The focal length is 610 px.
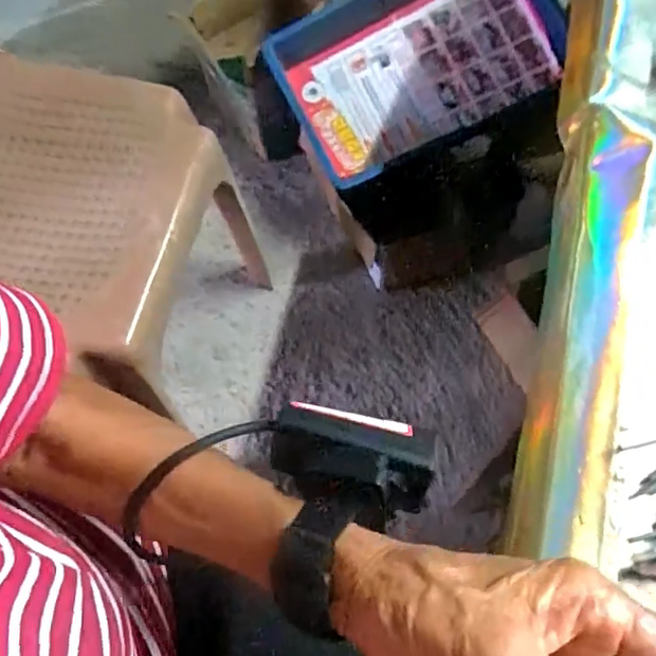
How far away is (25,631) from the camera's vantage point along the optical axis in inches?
8.87

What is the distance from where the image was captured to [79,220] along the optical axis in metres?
0.657

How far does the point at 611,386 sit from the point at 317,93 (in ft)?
2.428

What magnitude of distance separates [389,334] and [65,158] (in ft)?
1.870

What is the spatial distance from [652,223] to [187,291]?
761mm

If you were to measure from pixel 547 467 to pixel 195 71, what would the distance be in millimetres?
926

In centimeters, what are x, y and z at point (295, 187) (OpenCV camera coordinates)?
(-5.6, -24.9, 111.8)

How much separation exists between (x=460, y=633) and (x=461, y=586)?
0.016 m

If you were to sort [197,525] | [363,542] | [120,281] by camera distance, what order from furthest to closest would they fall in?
[120,281], [197,525], [363,542]

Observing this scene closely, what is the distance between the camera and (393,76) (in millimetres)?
1005

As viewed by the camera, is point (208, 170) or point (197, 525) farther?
point (208, 170)

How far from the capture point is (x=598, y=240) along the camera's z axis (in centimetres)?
49.5

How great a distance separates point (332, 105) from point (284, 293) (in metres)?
0.312

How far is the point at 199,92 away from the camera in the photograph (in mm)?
1105

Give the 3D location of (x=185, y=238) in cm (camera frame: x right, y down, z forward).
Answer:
(-16.2, -10.0, 71.2)

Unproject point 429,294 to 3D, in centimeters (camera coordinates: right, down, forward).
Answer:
(17.2, -5.4, 102.7)

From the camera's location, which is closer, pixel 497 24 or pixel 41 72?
pixel 41 72

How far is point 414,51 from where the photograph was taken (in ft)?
3.285

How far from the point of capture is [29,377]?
0.866 ft

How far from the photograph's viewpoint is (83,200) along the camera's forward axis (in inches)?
26.19

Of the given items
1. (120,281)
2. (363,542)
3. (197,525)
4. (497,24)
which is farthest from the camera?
(497,24)

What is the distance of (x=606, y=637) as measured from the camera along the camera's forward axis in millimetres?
187

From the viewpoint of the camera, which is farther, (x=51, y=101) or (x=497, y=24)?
(x=497, y=24)
